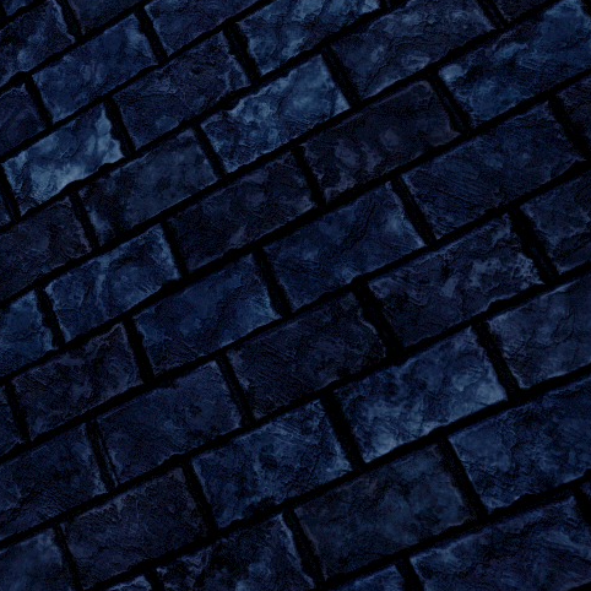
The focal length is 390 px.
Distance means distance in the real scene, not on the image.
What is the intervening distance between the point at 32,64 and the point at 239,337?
97 centimetres

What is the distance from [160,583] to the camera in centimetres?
97

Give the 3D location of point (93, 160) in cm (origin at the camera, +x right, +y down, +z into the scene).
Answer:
(-54, -36, 103)

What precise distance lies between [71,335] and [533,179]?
1175mm

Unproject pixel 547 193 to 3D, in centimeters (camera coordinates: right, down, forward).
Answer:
(55, -23, 84)

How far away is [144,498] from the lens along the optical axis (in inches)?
38.8

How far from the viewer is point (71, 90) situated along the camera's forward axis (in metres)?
1.05

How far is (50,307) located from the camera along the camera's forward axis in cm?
104

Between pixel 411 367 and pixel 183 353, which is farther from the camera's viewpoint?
pixel 183 353

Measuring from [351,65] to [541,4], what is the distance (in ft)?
1.46

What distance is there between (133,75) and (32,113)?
0.31 metres

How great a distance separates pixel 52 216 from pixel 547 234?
122 cm

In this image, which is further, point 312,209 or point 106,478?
point 106,478

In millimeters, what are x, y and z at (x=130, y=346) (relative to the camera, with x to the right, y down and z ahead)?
(-413, 124, 1000)

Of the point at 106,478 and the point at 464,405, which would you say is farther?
the point at 106,478

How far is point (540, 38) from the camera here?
2.77 feet

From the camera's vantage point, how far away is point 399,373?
0.89 meters

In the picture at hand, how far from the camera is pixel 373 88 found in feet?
2.98

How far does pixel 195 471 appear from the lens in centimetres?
96

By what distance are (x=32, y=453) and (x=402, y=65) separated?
133cm

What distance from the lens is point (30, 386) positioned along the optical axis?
105cm
